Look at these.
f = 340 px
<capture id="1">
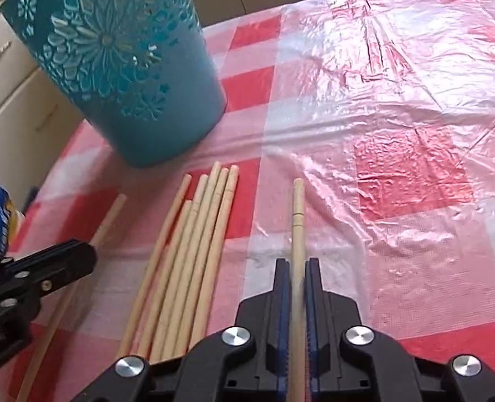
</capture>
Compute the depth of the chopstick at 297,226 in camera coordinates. approximately 6.0 in
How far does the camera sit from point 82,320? approximately 7.0 in
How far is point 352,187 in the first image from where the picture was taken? approximately 6.5 in
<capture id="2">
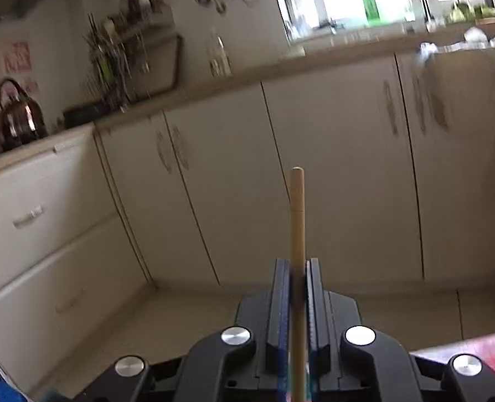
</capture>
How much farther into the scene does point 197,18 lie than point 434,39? approximately 32.3 in
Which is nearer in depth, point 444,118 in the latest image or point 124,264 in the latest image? point 444,118 in the latest image
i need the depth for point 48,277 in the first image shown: approximately 5.7 in
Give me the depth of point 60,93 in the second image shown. approximately 63.9 in
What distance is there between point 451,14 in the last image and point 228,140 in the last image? approximately 30.2 in
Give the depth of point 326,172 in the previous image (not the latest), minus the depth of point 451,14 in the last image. -21.3 in
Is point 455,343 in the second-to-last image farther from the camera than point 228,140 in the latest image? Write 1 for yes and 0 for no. 0
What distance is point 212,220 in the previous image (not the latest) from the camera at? approximately 7.3 in
